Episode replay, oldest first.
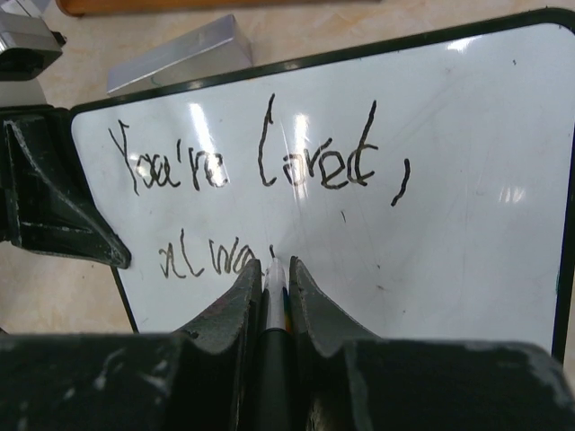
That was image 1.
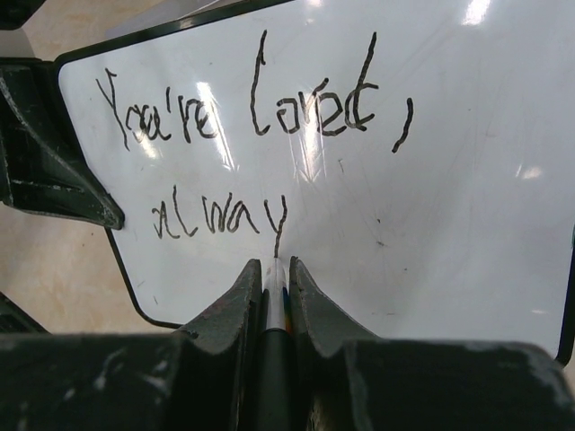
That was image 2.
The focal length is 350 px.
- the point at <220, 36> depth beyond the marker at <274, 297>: 6 centimetres.
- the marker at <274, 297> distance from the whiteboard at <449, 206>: 10 centimetres.
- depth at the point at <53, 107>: 24 centimetres.
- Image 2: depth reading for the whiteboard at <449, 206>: 17 centimetres.
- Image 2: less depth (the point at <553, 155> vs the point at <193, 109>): The point at <553, 155>.
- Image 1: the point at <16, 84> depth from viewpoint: 24 centimetres.
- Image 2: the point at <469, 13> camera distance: 14 centimetres.
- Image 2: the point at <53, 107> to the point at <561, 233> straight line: 31 centimetres.
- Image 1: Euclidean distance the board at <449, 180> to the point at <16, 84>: 29 centimetres.
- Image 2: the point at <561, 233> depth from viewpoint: 16 centimetres.
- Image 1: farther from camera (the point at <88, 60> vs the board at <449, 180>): The point at <88, 60>.
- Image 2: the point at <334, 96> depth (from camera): 17 centimetres.
